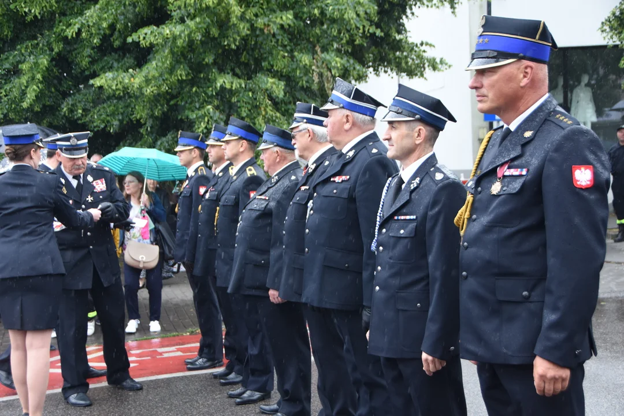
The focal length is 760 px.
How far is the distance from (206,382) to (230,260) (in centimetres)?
115

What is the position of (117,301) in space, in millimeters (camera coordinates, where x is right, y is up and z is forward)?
(-1711, -826, 6676)

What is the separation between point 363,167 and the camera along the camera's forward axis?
458 centimetres

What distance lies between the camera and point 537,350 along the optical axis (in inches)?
107

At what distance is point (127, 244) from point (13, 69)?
6.38 m

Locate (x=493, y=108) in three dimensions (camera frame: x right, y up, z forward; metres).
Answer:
(0.72, 0.40, 3.03)

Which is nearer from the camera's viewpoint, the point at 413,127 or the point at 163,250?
the point at 413,127

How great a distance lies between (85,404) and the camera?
618 centimetres

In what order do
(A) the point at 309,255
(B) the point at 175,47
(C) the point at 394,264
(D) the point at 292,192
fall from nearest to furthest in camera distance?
(C) the point at 394,264, (A) the point at 309,255, (D) the point at 292,192, (B) the point at 175,47

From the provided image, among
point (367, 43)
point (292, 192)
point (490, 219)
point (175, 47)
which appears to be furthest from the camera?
point (367, 43)

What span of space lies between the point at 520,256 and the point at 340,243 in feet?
6.24

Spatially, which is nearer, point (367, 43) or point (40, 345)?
point (40, 345)

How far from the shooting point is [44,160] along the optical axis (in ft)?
25.9

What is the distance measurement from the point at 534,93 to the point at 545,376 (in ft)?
3.56

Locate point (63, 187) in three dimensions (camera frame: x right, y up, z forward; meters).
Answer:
(-2.10, 0.17, 6.43)

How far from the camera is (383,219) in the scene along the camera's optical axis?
3.95m

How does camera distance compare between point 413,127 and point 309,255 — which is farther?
point 309,255

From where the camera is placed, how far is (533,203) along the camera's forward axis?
112 inches

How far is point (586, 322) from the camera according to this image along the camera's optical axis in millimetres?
2707

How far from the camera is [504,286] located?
286cm

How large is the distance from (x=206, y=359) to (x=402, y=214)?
406 cm

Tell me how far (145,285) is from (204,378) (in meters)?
3.51

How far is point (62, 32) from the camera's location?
13102mm
